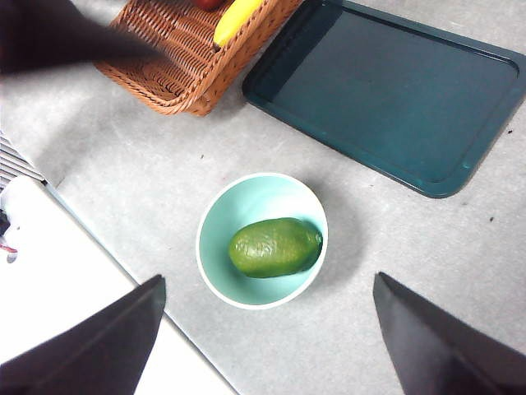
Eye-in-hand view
(1) What distance is the wicker basket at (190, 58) from the robot's fingertips in centimeters?
Solution: Measured from the fingertips, the wicker basket is 43.3 centimeters away.
(2) Move the end effector until it points at the dark flat tray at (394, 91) — how far in each direction, sideways and vertical in centimeters?
Solution: You point straight at the dark flat tray after moving 12.7 centimeters to the right and 3.4 centimeters up.
(3) Move the end effector until it points at the banana — how far in each direction, sideways and vertical in centimeters?
Solution: The planar move that aligns the end effector with the banana is 3.7 centimeters to the left and 10.9 centimeters up.
(4) what's the side-to-side gap from the fingers to the teal bowl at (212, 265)
In centimeters, please.
Solution: Lining my fingers up with the teal bowl takes a sideways move of 5.2 centimeters to the left.
(5) The olive-green avocado: still ahead of the fingertips after they advance 30 centimeters in the direction they face? Yes or no?
Solution: No.
